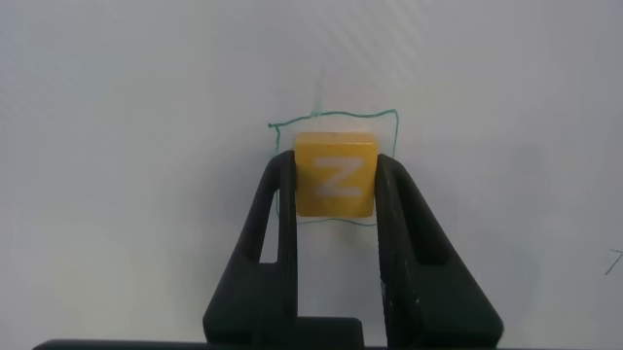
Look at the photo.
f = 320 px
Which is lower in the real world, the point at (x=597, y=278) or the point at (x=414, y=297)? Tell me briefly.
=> Of the point at (x=597, y=278) and the point at (x=414, y=297), the point at (x=597, y=278) is lower.
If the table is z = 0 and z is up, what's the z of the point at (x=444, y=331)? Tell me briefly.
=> Relative to the table, the height of the point at (x=444, y=331) is 76 millimeters.
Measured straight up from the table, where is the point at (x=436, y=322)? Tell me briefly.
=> Measured up from the table, the point at (x=436, y=322) is at 74 millimeters.
